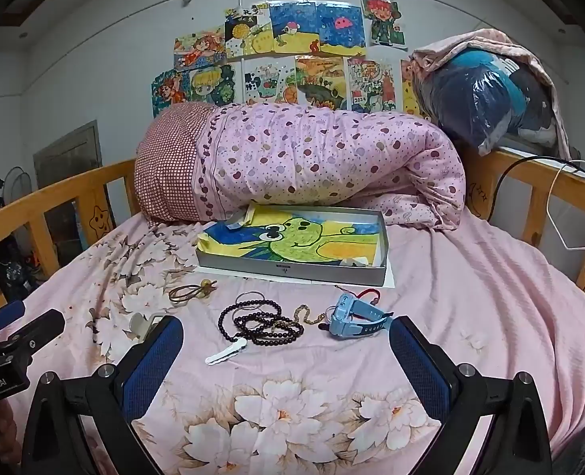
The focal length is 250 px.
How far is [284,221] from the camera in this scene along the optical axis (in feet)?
1.984

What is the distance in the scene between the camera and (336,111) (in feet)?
2.196

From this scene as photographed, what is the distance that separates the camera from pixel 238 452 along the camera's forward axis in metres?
0.145

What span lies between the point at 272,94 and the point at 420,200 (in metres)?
0.952

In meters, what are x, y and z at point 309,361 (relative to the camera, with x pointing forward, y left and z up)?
(0.245, -0.019, -0.136)

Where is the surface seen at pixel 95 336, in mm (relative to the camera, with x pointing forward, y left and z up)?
(259, 297, -147)

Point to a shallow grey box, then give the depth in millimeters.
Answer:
(291, 270), 396 millimeters

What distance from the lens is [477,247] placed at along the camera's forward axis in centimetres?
39.2

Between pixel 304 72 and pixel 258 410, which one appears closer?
pixel 258 410

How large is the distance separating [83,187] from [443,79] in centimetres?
102.2

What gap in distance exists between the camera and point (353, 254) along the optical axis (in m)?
0.460

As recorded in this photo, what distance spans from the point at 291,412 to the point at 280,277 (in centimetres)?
24.2

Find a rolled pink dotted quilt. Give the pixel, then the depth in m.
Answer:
[311,161], 0.543 m

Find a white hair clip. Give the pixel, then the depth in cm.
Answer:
[227,352], 25.8 cm

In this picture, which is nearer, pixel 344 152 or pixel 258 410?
pixel 258 410

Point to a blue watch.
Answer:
(357, 320)

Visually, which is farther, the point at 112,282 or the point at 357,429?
the point at 112,282

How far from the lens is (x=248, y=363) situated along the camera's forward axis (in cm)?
24.5

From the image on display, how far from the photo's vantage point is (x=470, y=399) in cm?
4.6

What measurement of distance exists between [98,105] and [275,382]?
1.798 metres

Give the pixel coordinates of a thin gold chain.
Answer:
(307, 315)

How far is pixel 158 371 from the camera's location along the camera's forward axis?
0.074m
